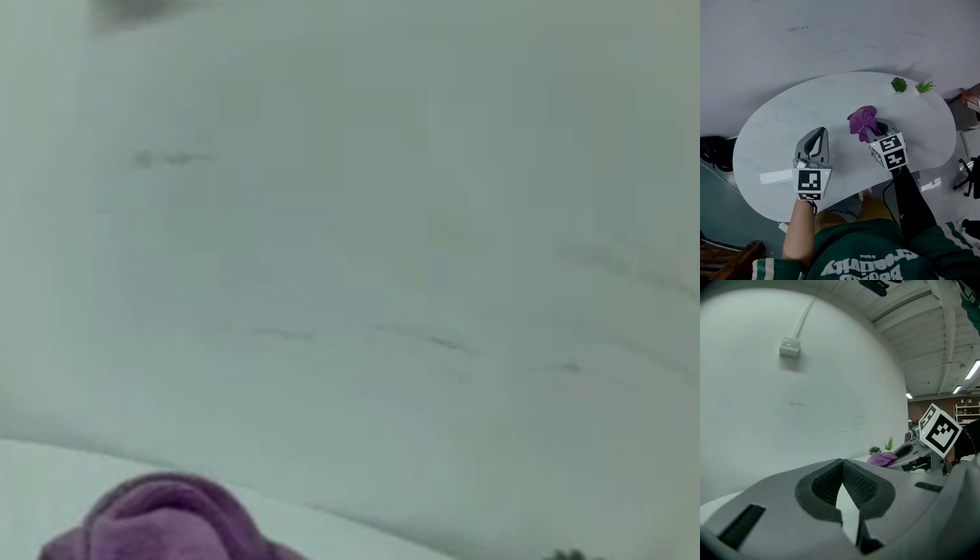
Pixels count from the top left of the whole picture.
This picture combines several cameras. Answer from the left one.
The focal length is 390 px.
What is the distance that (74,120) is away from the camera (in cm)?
36.8

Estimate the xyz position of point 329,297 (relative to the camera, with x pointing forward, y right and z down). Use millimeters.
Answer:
(346, -17, 15)

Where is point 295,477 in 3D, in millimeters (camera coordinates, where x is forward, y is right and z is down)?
(342, -42, 183)

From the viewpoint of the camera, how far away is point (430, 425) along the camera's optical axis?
1.102ft

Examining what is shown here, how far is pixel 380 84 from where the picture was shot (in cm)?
34.5

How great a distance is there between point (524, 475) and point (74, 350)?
472 millimetres

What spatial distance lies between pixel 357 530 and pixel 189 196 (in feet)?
1.134

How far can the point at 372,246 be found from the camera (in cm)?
34.4

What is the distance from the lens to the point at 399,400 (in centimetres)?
33.8

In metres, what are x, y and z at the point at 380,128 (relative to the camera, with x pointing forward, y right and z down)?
(0.345, 0.029, -0.120)

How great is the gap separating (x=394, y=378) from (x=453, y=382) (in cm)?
4.9

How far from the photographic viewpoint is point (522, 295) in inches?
13.18

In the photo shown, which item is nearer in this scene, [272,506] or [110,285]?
[272,506]

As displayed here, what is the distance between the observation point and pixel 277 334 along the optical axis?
348mm

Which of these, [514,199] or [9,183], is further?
[9,183]

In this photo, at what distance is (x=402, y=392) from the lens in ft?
1.111

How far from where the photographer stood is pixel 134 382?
0.356m

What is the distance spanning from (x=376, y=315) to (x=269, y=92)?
0.689ft

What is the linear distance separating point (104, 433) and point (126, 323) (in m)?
0.136

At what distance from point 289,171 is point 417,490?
0.297 meters

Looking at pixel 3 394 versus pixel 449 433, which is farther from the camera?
pixel 3 394
